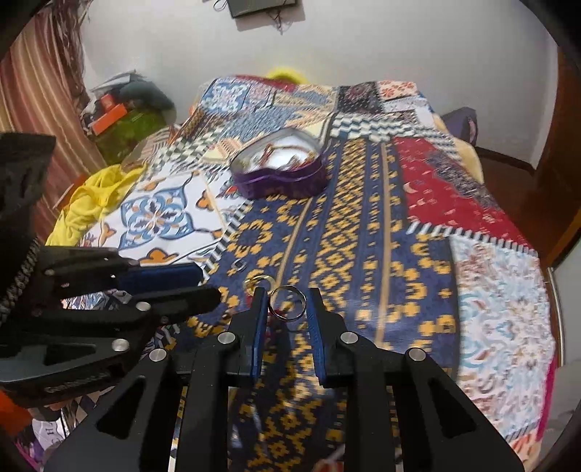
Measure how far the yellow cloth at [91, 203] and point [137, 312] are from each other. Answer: ~65.1 centimeters
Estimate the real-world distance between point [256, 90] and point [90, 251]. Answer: ~61.4 centimeters
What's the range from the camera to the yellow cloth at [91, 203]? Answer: ~47.8 centimeters
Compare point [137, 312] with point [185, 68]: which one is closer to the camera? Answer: point [137, 312]
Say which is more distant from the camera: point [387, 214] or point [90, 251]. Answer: point [387, 214]
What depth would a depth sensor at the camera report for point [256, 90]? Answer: ~53.9 centimeters
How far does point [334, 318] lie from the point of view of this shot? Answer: ~9.4 centimeters
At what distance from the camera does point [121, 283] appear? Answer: ~10.8 centimeters
